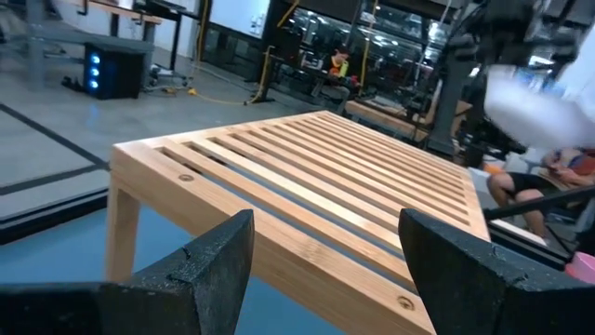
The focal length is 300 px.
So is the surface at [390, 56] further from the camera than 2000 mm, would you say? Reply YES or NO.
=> YES
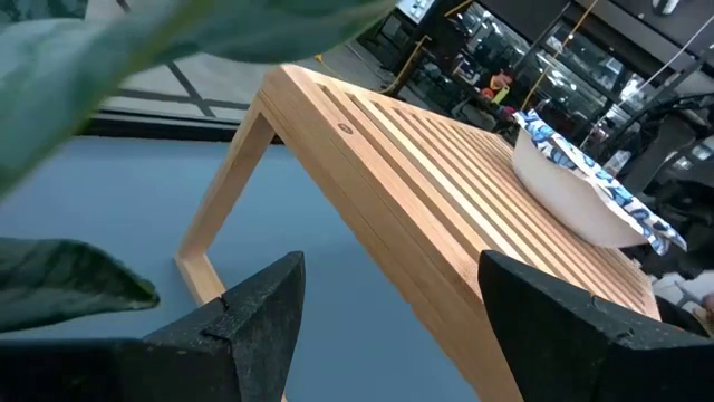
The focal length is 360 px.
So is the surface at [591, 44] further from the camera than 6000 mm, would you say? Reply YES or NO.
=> NO
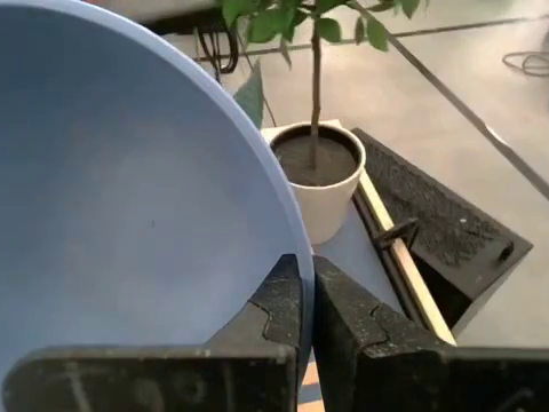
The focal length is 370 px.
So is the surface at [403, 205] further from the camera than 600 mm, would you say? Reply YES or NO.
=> YES
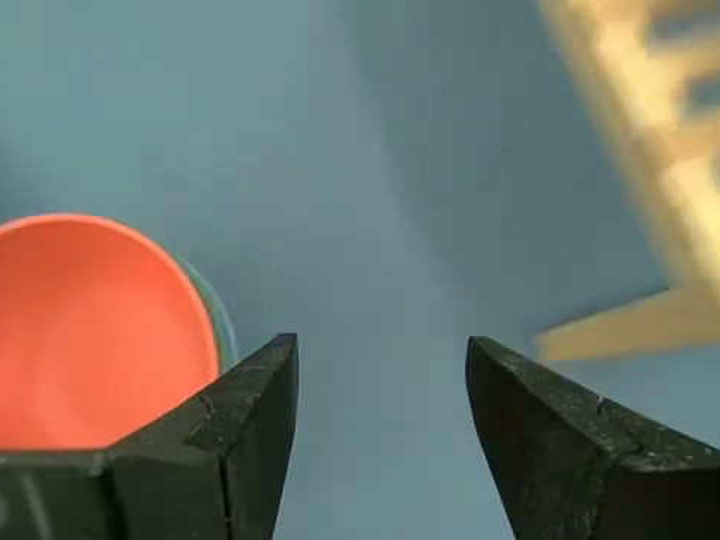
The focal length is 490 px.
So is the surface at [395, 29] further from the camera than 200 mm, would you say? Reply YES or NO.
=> YES
